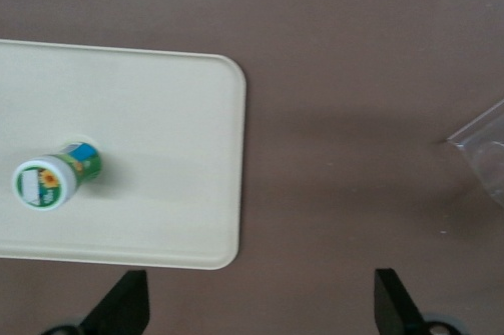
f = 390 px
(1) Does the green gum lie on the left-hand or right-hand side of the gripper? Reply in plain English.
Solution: Relative to my fingers, the green gum is on my left.
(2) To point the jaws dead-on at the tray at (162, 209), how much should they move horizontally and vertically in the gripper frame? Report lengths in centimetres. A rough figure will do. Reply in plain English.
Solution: To center the tray at (162, 209) on the tool axis, the gripper moves 15 cm left and 7 cm down.
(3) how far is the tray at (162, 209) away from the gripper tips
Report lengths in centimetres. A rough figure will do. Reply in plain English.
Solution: The tray sits 36 cm from the gripper's fingertips.
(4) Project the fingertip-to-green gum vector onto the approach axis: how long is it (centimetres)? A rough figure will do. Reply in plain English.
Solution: For the fingertips to be even with the green gum, the arm must advance 22 cm.
